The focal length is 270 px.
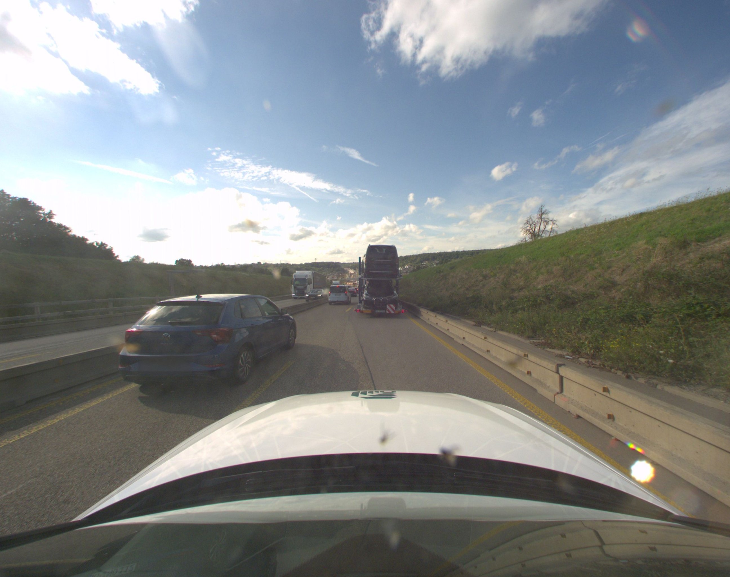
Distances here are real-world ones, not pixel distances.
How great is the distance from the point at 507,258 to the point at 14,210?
318 feet

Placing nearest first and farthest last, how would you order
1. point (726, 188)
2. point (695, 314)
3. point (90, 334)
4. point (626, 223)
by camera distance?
point (695, 314) < point (90, 334) < point (726, 188) < point (626, 223)

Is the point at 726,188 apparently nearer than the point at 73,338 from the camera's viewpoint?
No

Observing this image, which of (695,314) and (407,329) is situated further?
(407,329)

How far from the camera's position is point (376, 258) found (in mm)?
14236

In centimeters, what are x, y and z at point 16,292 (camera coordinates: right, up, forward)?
(-4631, -76, 3577)

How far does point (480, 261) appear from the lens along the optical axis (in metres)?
35.4

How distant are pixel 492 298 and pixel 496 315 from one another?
2.02m

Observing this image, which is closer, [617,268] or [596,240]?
[617,268]

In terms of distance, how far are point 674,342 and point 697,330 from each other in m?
0.38

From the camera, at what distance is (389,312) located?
13.6 metres

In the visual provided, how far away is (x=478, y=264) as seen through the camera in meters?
33.7

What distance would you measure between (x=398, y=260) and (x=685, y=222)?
45.8 feet

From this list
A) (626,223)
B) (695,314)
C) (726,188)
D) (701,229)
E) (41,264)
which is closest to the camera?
(695,314)

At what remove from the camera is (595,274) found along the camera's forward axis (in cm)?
1327

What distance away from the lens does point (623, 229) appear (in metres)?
16.9

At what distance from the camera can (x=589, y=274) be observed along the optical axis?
13780 mm

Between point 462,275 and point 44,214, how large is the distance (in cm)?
9285

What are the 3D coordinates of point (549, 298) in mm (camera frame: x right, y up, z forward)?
(8788, -541, 13382)

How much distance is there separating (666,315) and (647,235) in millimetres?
12634

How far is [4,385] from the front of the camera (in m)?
3.50

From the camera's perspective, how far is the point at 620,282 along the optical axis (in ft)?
37.7

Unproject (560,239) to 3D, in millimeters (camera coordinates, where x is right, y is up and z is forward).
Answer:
(15601, 3783, 22323)
